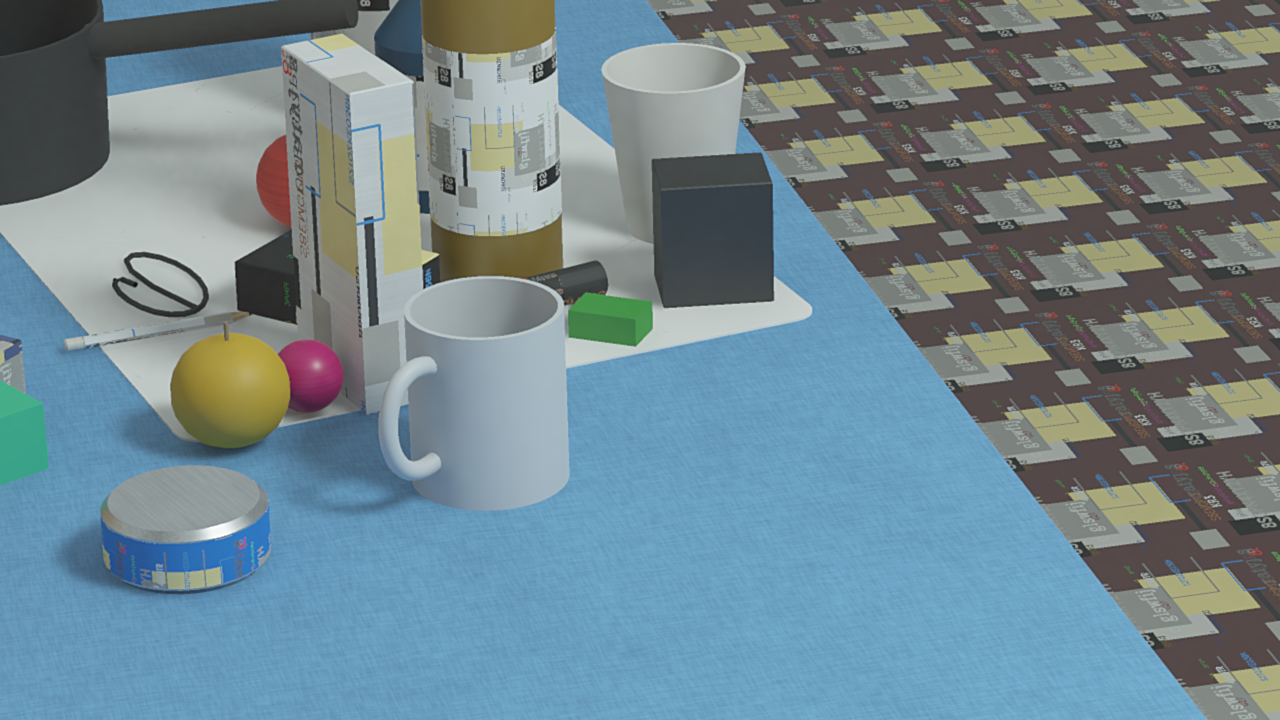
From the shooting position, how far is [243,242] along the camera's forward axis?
8.928ft

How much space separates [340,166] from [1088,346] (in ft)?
7.291

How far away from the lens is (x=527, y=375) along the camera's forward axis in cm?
236.0

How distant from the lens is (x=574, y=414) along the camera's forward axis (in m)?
2.491

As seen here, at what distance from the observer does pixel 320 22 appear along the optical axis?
2.746m

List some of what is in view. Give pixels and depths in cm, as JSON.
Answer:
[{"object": "cup", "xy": [668, 114], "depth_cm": 265.6}]

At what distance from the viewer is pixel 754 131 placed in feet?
16.887

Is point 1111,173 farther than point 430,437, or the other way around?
point 1111,173

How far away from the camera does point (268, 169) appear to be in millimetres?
2712

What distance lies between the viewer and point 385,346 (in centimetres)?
248.3

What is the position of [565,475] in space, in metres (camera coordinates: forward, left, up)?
(2.409, 0.039, -0.061)

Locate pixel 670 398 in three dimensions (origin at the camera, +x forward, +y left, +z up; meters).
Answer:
(2.507, -0.017, -0.021)

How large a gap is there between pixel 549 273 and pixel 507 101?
0.103 m

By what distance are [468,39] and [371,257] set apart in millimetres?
173

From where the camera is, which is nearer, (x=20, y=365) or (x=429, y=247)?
(x=20, y=365)

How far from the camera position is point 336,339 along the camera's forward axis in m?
2.507

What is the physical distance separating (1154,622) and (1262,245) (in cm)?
87.3

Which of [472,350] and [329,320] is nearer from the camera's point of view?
[472,350]
